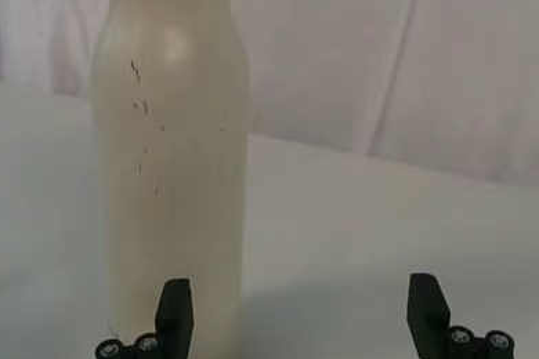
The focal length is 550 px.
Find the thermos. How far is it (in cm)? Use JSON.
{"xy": [170, 178], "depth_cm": 20.3}
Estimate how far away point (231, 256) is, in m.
0.24
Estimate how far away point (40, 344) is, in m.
0.29
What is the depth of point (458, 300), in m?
0.34
